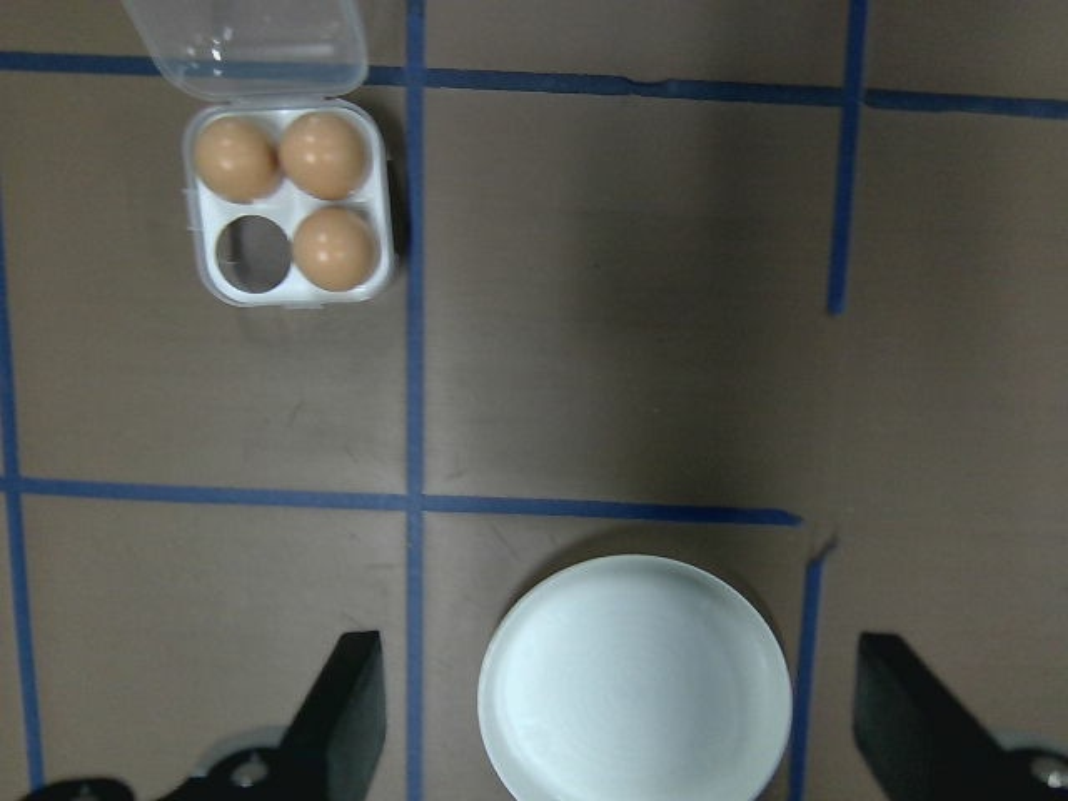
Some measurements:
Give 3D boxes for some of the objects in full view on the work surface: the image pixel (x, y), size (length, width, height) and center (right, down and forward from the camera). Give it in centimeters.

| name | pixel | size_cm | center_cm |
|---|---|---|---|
| clear plastic egg carton | [244, 256] | [10.4, 10.3, 3.3] | [-12.6, -10.3, 41.7] |

